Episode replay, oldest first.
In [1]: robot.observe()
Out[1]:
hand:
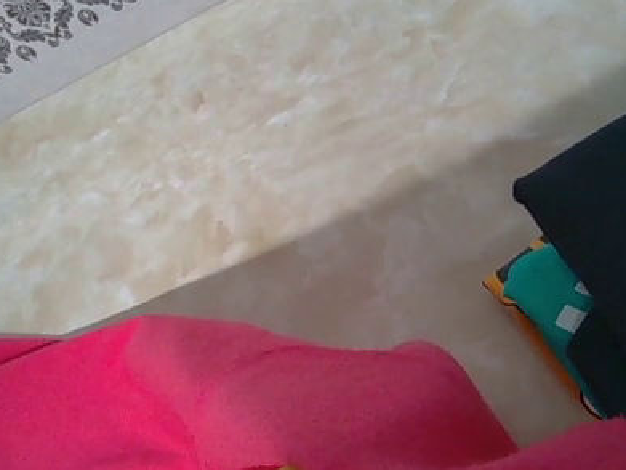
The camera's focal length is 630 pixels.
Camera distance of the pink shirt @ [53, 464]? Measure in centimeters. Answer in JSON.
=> {"result_cm": 35.2}
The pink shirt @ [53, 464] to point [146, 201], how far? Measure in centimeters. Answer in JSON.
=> {"result_cm": 17.4}
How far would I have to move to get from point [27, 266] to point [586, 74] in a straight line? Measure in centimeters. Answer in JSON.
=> {"result_cm": 38.3}
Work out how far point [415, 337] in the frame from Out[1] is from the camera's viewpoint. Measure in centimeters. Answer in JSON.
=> {"result_cm": 31.1}
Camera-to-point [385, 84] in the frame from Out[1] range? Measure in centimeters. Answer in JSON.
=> {"result_cm": 38.5}
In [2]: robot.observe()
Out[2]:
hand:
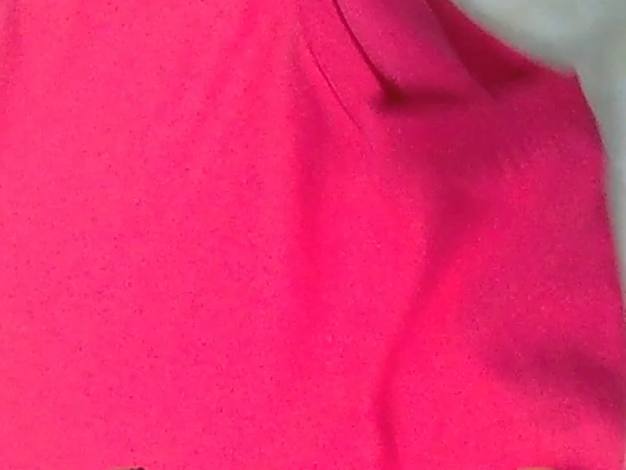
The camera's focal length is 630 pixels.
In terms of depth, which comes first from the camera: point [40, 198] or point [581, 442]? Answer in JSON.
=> {"result": "point [581, 442]"}
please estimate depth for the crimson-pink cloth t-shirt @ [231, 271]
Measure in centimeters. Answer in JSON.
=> {"result_cm": 27.9}
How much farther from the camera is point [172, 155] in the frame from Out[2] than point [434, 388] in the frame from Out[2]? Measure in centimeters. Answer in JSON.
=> {"result_cm": 7.7}
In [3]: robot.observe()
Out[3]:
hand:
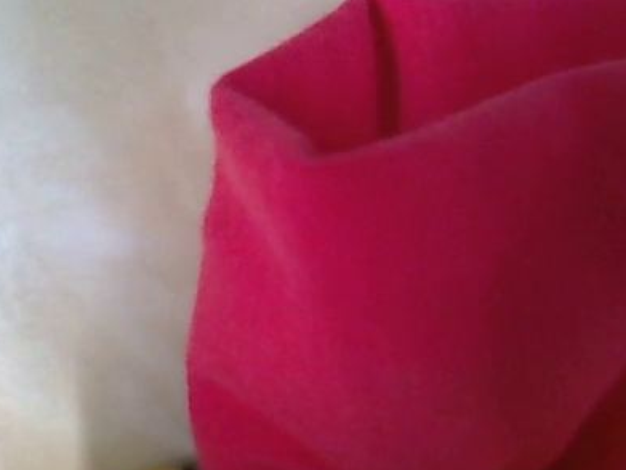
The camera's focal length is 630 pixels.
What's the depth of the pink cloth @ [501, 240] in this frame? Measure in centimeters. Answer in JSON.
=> {"result_cm": 7.3}
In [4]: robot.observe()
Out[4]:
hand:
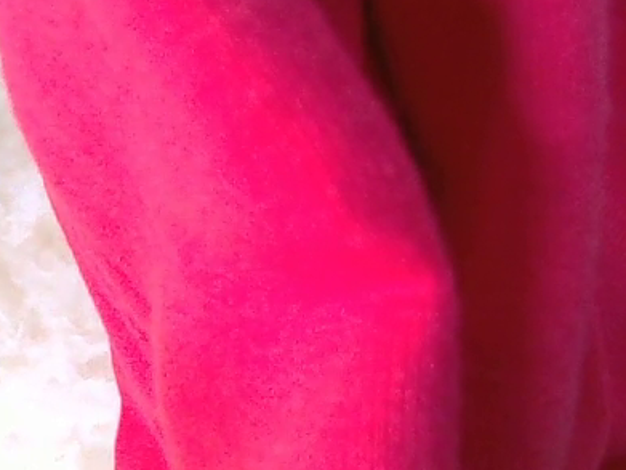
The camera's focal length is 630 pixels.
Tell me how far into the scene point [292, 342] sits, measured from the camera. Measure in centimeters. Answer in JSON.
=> {"result_cm": 6.3}
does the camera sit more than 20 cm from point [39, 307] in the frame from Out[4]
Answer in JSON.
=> {"result": true}
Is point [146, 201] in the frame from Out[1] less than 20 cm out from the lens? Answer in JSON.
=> {"result": false}
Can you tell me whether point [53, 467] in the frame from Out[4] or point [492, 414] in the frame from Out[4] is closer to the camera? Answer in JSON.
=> {"result": "point [492, 414] in the frame from Out[4]"}
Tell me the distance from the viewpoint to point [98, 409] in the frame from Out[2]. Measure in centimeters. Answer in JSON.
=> {"result_cm": 31.1}
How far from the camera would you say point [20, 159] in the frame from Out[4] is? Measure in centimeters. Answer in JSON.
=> {"result_cm": 32.9}
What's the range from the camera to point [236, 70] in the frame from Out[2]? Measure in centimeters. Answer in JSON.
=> {"result_cm": 29.2}
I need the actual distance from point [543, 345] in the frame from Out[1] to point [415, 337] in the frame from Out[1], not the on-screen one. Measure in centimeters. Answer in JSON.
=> {"result_cm": 6.8}
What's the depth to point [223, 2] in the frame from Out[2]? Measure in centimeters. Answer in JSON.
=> {"result_cm": 29.9}
